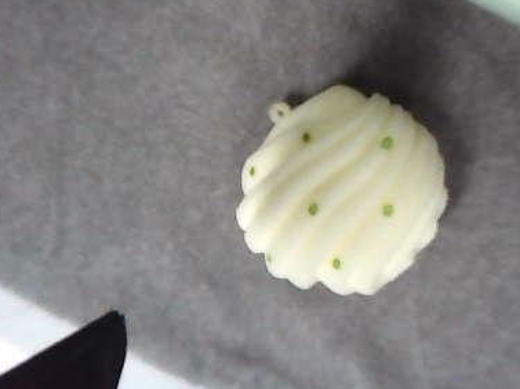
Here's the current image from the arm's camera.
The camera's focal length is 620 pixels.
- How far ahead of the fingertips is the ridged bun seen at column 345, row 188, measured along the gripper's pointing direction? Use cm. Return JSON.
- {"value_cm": 4.0}
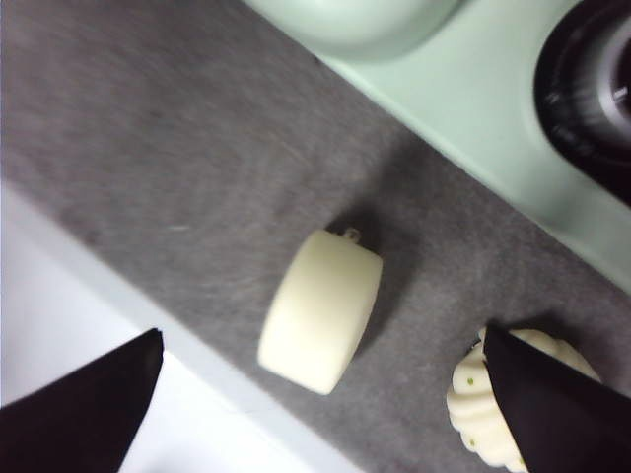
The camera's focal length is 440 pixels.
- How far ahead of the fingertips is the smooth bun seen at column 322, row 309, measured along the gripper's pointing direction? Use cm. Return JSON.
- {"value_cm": 3.7}
